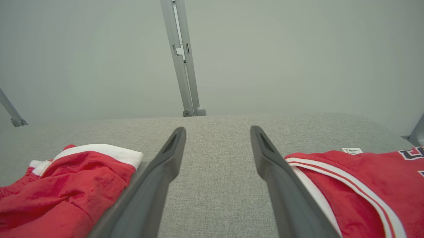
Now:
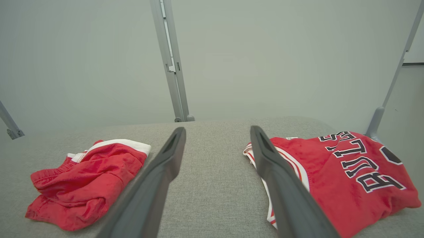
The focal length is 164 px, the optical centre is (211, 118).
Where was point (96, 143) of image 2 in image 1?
[65, 149]
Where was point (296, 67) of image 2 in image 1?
[335, 51]
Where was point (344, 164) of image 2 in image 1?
out of view
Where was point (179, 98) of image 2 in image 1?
[188, 88]
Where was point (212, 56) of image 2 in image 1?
[228, 35]
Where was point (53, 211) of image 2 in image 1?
out of view
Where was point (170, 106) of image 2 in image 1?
[177, 97]
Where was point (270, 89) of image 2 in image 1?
[299, 77]
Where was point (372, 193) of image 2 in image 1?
out of view
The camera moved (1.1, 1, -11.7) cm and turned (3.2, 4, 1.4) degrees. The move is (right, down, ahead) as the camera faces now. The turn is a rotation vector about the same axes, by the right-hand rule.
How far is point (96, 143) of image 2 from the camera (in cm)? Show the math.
Same point in image 1: (65, 149)
Lens distortion: too large to triangulate
Depth ≈ 32.4 cm
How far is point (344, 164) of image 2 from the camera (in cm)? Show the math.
Same point in image 1: out of view, so can't triangulate
Depth ≈ 25.2 cm
